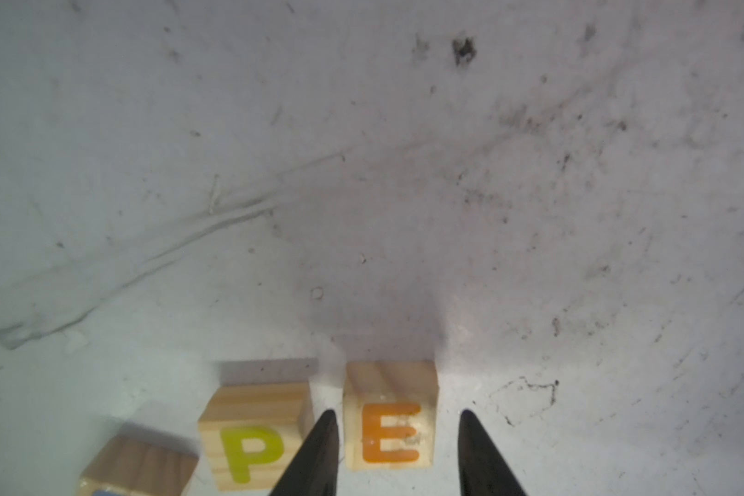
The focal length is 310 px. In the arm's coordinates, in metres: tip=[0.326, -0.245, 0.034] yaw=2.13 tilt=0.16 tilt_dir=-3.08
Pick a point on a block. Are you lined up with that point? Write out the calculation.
Block: at (389, 397)
Where the gripper would land: (402, 425)
Offset right in the picture ≈ -0.004 m
Offset up in the picture ≈ 0.011 m
Picture right, in the arm's axes = (cos(yaw), sin(yaw)) = (cos(2.13), sin(2.13)) = (-0.531, 0.848)
Picture up, in the arm's axes = (-sin(yaw), cos(yaw)) = (-0.848, -0.531)
Move = offset right × picture right + offset up × picture up = -0.004 × (-0.531, 0.848) + 0.011 × (-0.848, -0.531) = (-0.007, -0.009) m
Target = tip + move = (0.326, -0.245) + (-0.007, -0.009) = (0.319, -0.254) m
Distance to move = √((-0.007)² + (-0.009)²) = 0.011 m
Lined up (within 0.02 m)? 0.011 < 0.02, so yes
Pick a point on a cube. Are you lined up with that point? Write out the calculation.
Cube: at (135, 480)
Where the gripper would land: (402, 425)
Offset right in the picture ≈ -0.088 m
Offset up in the picture ≈ -0.020 m
Picture right, in the arm's axes = (cos(yaw), sin(yaw)) = (cos(2.13), sin(2.13)) = (-0.531, 0.848)
Picture up, in the arm's axes = (-sin(yaw), cos(yaw)) = (-0.848, -0.531)
Move = offset right × picture right + offset up × picture up = -0.088 × (-0.531, 0.848) + (-0.020) × (-0.848, -0.531) = (0.064, -0.064) m
Target = tip + move = (0.326, -0.245) + (0.064, -0.064) = (0.390, -0.309) m
Distance to move = √(0.064² + (-0.064)²) = 0.091 m
Lined up (within 0.02 m)? 0.091 ≥ 0.02, so no
